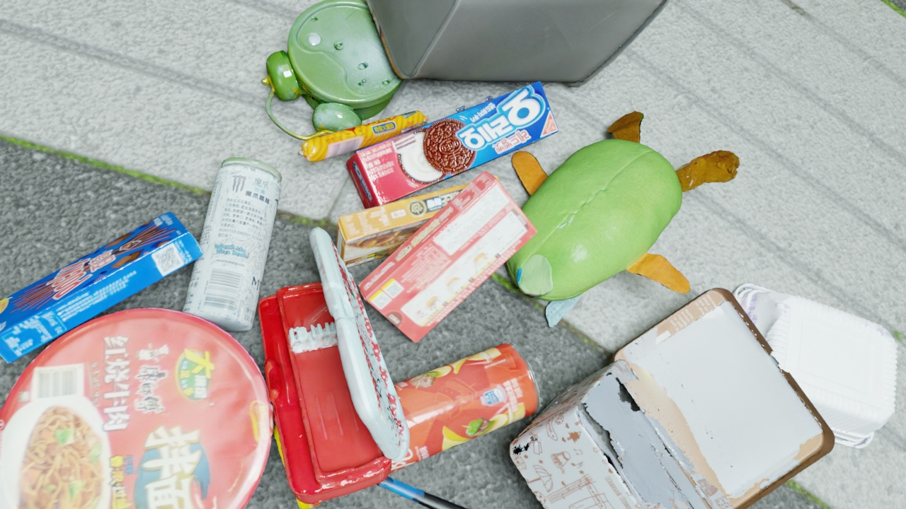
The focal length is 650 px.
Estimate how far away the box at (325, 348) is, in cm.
49.7
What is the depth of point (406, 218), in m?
0.59
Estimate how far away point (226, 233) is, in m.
0.54
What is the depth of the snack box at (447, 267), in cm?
57.5
